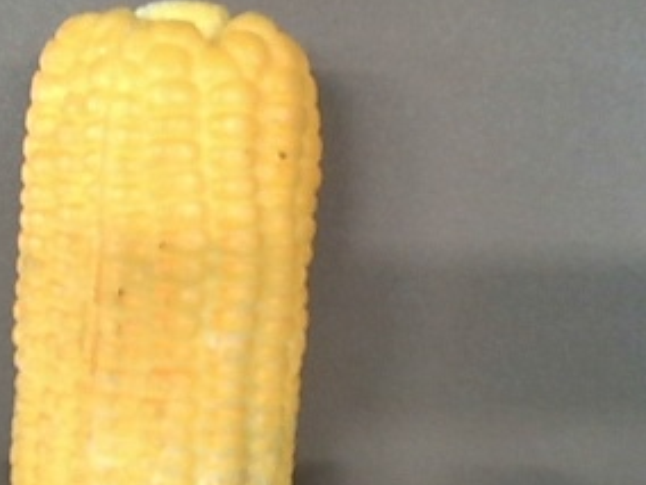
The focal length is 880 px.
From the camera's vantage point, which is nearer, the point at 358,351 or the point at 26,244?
the point at 26,244

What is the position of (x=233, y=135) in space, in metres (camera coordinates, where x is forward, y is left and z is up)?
(0.132, 0.014, 0.016)

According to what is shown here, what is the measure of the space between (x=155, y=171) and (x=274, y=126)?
0.065 ft

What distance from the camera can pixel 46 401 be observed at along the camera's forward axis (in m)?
0.14

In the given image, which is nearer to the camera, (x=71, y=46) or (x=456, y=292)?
(x=71, y=46)

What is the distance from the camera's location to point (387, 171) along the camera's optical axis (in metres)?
0.18

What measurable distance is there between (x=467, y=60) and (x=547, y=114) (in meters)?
0.02

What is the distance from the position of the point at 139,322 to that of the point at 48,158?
2.9 cm

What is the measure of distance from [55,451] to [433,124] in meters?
0.10

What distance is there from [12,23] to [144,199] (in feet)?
0.21

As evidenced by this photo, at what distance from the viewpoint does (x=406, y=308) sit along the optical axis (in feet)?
0.59

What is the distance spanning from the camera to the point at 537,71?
7.02 inches

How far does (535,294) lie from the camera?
182mm

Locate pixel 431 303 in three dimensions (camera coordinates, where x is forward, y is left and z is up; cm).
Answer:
(18.0, -2.1, -1.2)

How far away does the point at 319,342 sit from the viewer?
179 mm

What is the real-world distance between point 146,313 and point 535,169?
0.288ft

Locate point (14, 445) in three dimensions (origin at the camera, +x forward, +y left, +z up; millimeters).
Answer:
(144, 51, -34)

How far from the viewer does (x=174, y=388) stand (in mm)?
133

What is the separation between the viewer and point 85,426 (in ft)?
0.44

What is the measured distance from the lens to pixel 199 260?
0.13m

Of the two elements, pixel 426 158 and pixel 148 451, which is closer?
pixel 148 451
